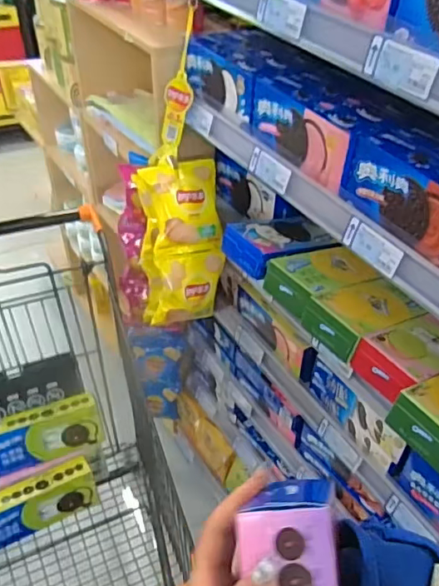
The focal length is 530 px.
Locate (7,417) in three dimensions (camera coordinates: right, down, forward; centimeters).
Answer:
(-41.1, 24.7, 105.7)

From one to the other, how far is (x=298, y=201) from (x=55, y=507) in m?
0.77

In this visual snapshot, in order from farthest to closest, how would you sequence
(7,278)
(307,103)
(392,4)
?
(7,278) → (307,103) → (392,4)

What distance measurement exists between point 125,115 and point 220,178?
27.4 cm

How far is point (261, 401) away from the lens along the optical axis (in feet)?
3.60

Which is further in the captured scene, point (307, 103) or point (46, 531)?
point (46, 531)

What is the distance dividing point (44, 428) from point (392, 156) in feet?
2.72

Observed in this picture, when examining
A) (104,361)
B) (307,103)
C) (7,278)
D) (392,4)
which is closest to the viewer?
(392,4)

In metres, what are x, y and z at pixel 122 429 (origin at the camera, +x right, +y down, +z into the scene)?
(-0.219, 0.316, 1.207)

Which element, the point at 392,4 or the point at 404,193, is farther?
the point at 404,193

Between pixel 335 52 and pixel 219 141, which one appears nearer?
pixel 335 52

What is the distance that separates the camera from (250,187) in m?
1.03

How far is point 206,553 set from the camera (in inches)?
12.04

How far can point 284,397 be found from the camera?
99.6 cm

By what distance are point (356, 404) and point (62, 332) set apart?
0.61m

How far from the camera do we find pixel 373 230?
25.56 inches

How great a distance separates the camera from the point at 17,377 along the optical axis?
3.544ft

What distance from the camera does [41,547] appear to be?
40.22 inches

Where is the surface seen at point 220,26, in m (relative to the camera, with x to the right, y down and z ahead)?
(0.007, -0.503, 1.063)

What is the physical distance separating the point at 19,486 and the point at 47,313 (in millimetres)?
339

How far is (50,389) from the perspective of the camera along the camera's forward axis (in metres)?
1.11

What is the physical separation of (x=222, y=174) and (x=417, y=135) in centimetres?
49.4

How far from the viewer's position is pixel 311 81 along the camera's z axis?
0.80m
